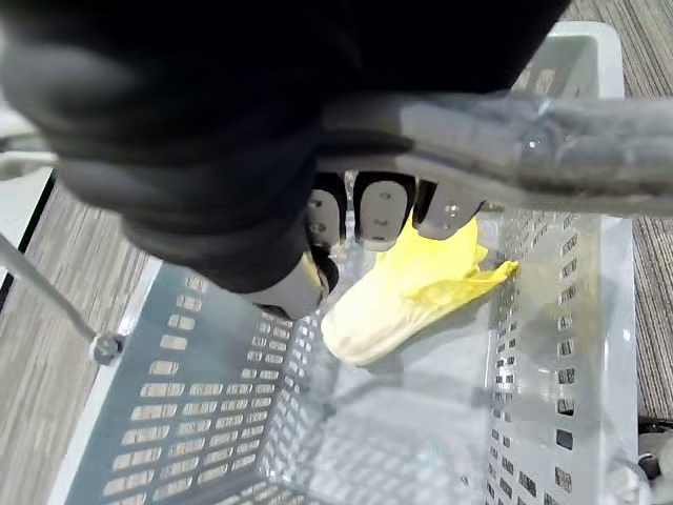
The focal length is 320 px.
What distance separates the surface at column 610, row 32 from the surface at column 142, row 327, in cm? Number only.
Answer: 33.1
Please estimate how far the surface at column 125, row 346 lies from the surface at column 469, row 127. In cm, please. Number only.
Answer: 22.6
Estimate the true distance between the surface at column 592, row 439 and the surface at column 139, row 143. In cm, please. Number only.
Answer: 16.9
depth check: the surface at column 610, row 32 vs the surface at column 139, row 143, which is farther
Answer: surface at column 610, row 32
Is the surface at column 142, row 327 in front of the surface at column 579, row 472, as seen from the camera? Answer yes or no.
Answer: no
